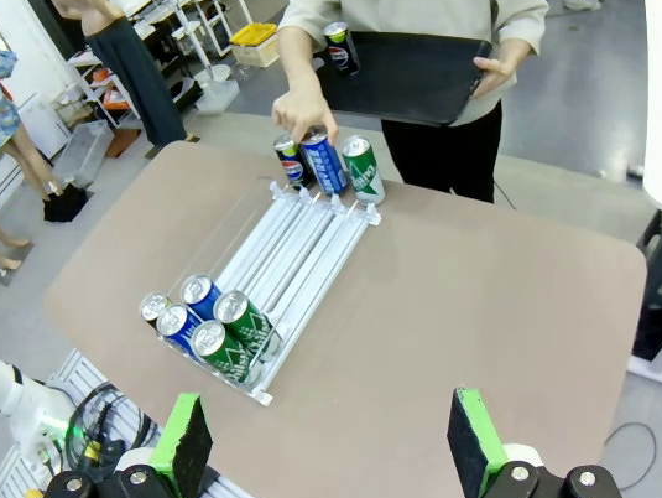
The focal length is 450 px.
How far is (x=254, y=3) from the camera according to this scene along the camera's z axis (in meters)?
4.24

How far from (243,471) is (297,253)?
15.05 inches

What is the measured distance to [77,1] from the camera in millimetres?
1865

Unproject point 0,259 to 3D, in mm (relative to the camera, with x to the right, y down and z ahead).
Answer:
(-2476, 66, 2724)

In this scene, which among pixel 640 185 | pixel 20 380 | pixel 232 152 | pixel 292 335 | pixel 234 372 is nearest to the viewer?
pixel 234 372

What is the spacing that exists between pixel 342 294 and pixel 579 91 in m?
2.25

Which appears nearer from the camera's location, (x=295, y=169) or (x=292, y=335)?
(x=292, y=335)

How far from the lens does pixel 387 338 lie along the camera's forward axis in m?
0.65

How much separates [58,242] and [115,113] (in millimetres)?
1383

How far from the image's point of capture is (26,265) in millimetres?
2773

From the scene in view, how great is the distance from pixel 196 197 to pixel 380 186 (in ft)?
1.46

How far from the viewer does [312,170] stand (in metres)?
0.86

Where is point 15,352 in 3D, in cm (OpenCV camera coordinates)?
(-197.3, 63.2, 226.4)

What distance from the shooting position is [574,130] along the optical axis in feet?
6.61

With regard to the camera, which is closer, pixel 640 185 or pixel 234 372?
pixel 234 372

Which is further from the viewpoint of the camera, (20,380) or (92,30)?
(92,30)

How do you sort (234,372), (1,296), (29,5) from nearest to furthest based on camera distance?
(234,372) < (1,296) < (29,5)

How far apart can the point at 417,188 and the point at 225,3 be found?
15.417 feet

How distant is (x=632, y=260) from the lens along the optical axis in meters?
0.60

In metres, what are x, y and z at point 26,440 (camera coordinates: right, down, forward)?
(-0.687, 0.424, 0.778)

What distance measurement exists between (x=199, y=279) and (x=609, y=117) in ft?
7.53

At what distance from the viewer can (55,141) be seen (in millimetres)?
3758

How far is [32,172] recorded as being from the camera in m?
2.74
